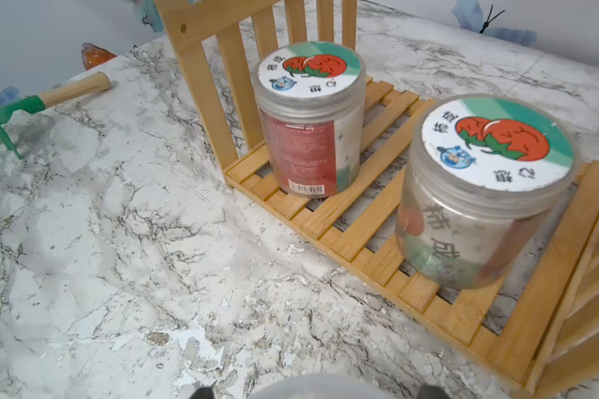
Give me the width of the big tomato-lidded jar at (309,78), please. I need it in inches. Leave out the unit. 2.9
